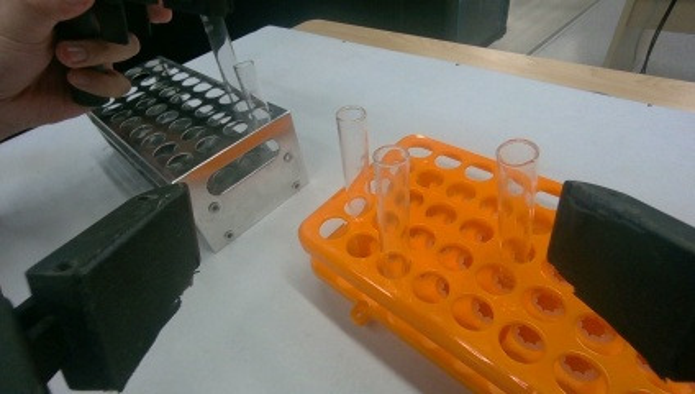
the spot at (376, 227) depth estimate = 8 inches
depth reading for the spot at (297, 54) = 21 inches
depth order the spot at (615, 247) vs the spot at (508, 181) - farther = the spot at (508, 181)
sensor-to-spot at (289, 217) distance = 12 inches
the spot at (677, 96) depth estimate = 14 inches
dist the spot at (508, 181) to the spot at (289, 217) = 8 inches
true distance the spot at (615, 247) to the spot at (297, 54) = 21 inches
